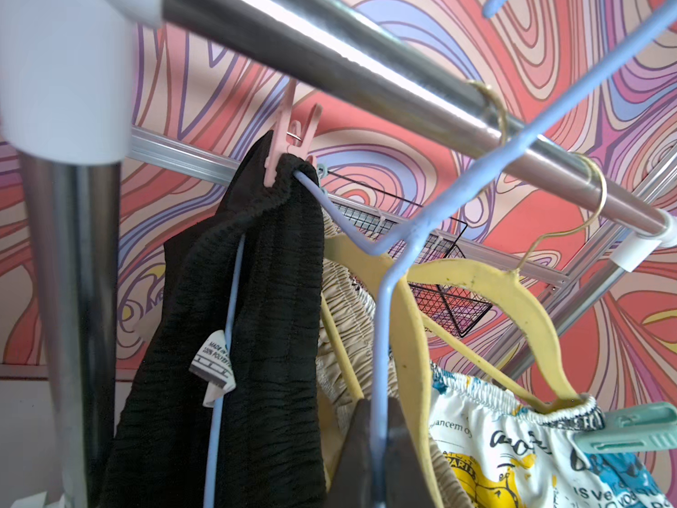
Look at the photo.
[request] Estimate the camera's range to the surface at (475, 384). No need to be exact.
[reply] approx. 9 in
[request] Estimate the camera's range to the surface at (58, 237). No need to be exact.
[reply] approx. 4 in
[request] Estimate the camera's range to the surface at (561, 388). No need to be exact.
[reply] approx. 8 in
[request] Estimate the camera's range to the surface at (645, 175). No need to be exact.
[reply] approx. 24 in
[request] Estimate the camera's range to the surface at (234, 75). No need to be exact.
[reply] approx. 16 in
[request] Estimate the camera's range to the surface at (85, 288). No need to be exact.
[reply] approx. 4 in
